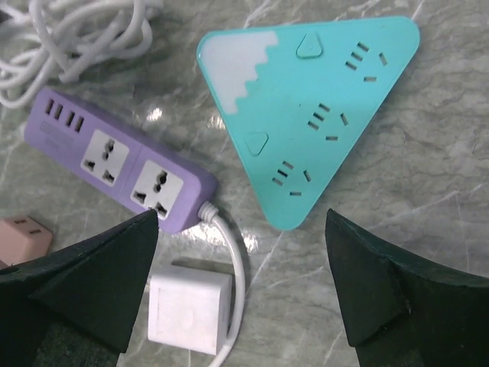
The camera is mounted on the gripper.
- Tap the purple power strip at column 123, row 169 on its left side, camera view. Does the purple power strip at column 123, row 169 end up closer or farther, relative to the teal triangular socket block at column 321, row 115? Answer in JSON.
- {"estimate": "closer"}
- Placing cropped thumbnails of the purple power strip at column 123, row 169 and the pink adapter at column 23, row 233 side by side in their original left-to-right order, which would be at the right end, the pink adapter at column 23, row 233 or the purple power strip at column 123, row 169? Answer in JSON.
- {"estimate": "the purple power strip"}
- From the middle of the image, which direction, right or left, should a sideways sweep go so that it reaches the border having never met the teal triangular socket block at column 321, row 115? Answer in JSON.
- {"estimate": "left"}
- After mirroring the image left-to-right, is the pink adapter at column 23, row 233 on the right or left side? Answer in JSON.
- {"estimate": "right"}
